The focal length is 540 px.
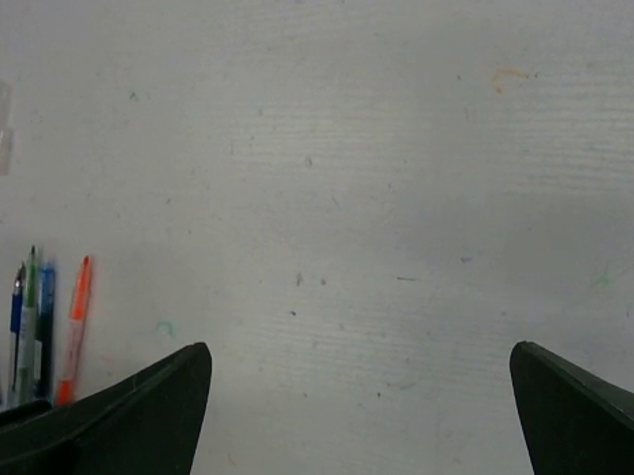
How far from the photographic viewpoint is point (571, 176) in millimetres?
233

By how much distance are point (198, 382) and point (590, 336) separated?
183 mm

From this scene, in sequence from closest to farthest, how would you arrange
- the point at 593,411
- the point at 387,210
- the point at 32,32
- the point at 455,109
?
the point at 593,411
the point at 455,109
the point at 387,210
the point at 32,32

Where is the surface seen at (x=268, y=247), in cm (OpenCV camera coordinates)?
(-2.7, 0.6, 31.3)

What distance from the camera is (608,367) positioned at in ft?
0.762

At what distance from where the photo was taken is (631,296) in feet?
0.740

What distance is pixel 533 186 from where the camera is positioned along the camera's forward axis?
9.51 inches

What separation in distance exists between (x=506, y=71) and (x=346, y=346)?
16.2 cm

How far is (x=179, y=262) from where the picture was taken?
34.4cm

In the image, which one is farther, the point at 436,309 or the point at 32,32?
the point at 32,32

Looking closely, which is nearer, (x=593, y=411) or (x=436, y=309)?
(x=593, y=411)

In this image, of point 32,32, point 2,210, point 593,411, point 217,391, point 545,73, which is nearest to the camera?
point 593,411

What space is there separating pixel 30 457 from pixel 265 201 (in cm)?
24.4

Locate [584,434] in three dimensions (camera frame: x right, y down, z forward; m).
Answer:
(0.050, 0.037, 0.094)

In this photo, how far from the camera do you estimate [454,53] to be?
0.254 metres

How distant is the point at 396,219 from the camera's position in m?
0.275

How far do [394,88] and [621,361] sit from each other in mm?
169

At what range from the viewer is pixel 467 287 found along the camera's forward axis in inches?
10.24

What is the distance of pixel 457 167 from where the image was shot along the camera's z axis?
0.258 metres

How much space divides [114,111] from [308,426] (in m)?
0.232

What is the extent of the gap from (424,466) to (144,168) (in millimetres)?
245

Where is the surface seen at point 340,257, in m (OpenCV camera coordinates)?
(0.013, 0.011, 0.291)

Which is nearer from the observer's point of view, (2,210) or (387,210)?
(387,210)
